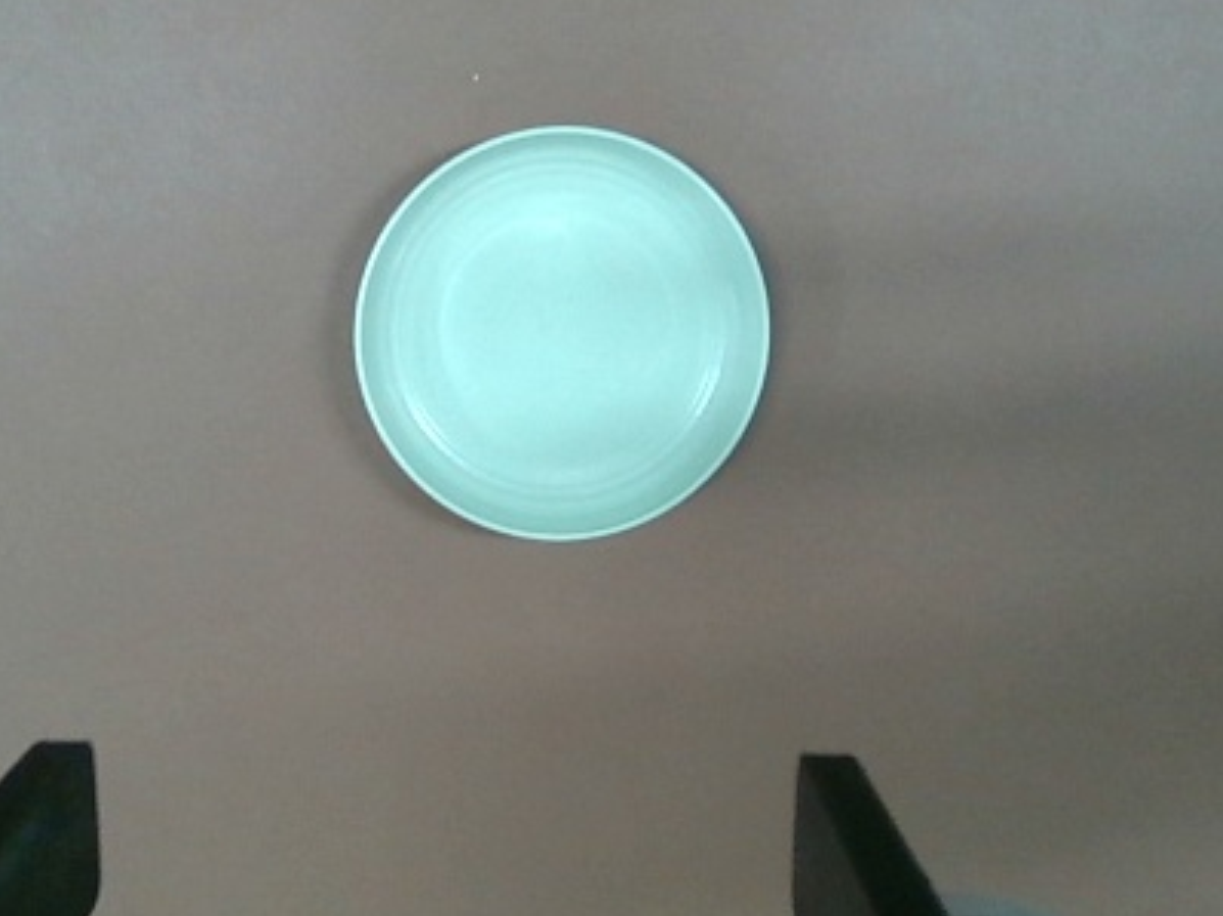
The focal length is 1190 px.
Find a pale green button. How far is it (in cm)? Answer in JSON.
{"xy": [562, 314], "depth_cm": 53.2}
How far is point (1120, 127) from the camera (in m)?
0.52
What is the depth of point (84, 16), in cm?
50.9
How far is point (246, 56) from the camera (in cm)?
51.3
